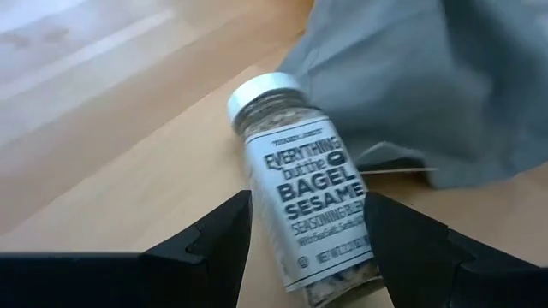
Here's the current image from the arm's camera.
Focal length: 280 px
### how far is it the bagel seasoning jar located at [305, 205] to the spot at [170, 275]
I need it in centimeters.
Roughly 6.8 cm

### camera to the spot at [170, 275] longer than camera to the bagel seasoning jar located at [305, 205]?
No

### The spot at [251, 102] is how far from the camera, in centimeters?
Roughly 13.5 cm

